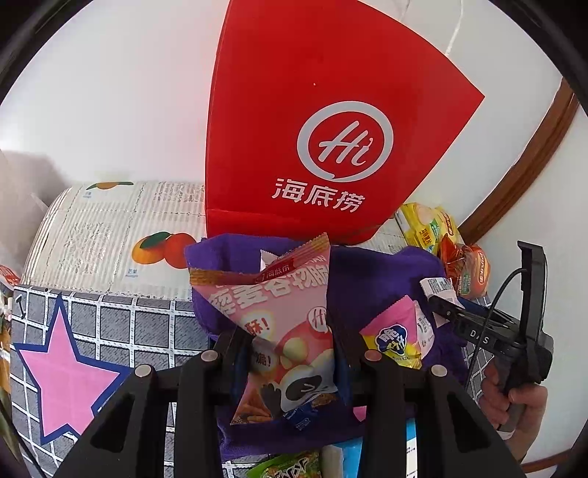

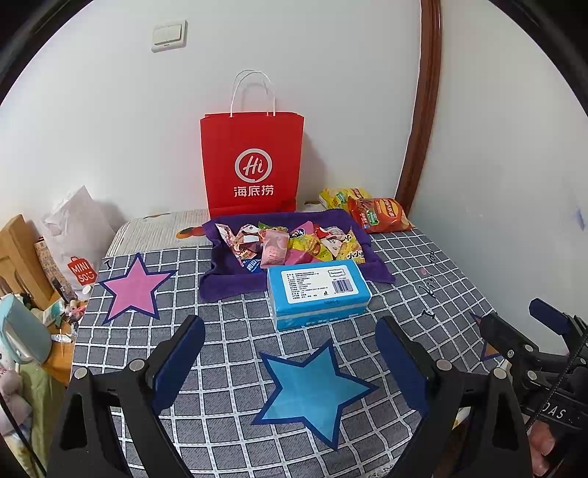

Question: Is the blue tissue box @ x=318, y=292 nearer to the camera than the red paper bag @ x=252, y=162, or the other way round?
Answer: The blue tissue box, I think.

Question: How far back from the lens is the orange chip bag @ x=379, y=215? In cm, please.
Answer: Around 57.5cm.

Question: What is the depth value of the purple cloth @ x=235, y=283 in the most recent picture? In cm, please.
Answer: Around 38.3cm.

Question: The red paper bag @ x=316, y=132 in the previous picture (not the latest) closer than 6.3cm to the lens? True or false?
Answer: False.

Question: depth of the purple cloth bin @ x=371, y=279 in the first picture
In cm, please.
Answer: 28.7cm from the camera.

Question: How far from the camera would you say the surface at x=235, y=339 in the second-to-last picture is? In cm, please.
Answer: Its depth is about 9.0cm.

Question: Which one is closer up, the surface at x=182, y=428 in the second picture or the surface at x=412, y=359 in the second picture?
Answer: The surface at x=412, y=359 in the second picture is in front.

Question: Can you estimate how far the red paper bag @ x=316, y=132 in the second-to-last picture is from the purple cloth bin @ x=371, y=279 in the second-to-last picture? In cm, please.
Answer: Straight line: 20.3cm.

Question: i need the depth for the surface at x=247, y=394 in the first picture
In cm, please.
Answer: I'd say 9.4cm.

